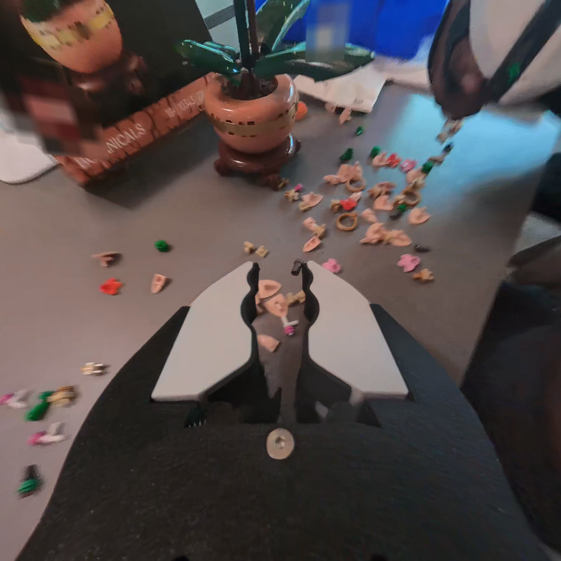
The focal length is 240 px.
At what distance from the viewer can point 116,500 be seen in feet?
0.139

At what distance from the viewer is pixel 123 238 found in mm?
222

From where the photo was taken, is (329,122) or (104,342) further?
(329,122)

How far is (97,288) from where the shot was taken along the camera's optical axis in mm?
199

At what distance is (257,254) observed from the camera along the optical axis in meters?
0.205

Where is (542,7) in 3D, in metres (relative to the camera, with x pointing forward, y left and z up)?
(0.083, -0.093, 0.097)

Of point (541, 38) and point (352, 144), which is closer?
point (541, 38)

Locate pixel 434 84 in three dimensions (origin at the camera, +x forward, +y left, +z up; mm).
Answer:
(181, -118, 151)

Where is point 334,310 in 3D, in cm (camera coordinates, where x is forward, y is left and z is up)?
(9.1, -2.1, -1.2)

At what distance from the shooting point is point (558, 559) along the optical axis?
16.0cm

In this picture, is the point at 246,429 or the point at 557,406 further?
the point at 557,406

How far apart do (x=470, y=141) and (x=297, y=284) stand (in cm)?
26.7

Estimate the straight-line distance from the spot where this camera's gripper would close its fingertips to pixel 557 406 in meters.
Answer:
0.242

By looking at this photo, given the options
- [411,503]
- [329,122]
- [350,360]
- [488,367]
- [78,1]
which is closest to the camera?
[411,503]

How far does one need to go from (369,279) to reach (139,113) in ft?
0.840

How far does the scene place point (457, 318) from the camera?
17.3 cm

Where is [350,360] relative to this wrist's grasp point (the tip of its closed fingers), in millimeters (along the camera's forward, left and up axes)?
(-73, -21, -33)

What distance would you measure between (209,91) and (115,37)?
88mm

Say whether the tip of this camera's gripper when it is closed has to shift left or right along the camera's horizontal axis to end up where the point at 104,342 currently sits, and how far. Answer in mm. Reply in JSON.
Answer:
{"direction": "left", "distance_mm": 133}

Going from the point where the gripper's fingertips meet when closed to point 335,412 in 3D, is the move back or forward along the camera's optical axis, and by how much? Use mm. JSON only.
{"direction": "back", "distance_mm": 86}

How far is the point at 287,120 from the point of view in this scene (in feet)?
0.656

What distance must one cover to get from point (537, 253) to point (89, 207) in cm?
53.6

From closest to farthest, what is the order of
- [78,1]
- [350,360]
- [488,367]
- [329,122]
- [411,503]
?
[411,503] → [350,360] → [78,1] → [488,367] → [329,122]

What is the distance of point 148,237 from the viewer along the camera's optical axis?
0.221 m

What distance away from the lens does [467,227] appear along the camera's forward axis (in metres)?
0.210

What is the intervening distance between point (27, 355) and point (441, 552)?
0.255 meters

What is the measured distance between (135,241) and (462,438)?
0.829ft
